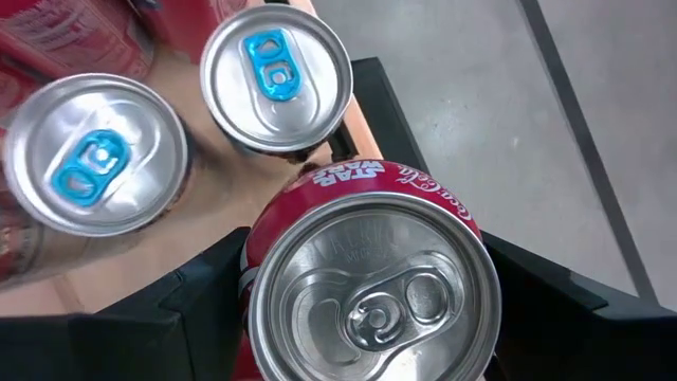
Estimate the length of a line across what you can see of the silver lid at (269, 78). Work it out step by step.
Physical size ~ 5.3 cm
Opposite edges: (201, 78), (351, 78)
Apparent size = 351 - 201 = 150 px
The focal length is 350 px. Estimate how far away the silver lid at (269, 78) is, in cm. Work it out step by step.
Distance = focal length * physical size / apparent size = 350 * 5.3 / 150 = 12.4 cm
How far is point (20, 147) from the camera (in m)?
0.107
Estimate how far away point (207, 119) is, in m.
0.245
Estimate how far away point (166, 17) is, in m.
0.173
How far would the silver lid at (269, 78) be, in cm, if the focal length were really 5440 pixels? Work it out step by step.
Distance = focal length * physical size / apparent size = 5440 * 5.3 / 150 = 192.2 cm
